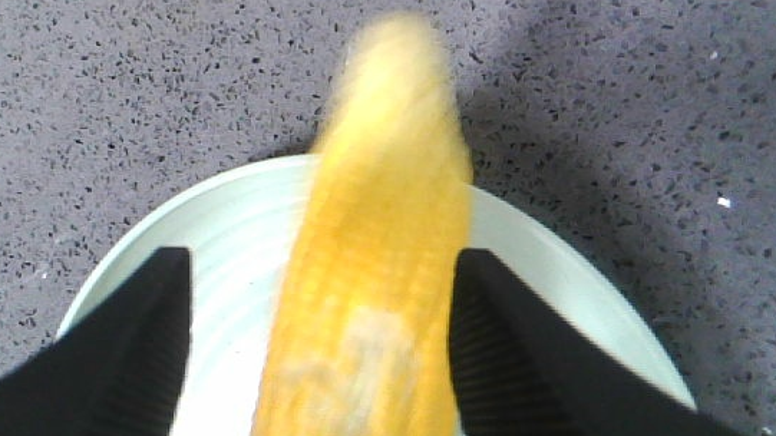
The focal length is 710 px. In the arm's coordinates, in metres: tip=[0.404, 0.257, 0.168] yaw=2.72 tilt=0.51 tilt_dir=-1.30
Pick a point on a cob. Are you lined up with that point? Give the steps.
Cob: at (356, 409)
Spot straight below the gripper: (385, 259)
Error right in the picture ≈ -0.006 m
Error up in the picture ≈ -0.033 m
Picture right, in the arm's axes = (cos(yaw), sin(yaw)) = (cos(2.72), sin(2.72)) = (-0.912, 0.409)
Picture up, in the arm's axes = (-sin(yaw), cos(yaw)) = (-0.409, -0.912)
Move = error right × picture right + error up × picture up = -0.006 × (-0.912, 0.409) + (-0.033) × (-0.409, -0.912) = (0.019, 0.028) m
Goal = tip + move = (0.404, 0.257) + (0.019, 0.028) = (0.423, 0.285) m
Distance to move = √(0.019² + 0.028²) = 0.034 m
Lined up (within 0.02 m)? 0.034 ≥ 0.02, so no
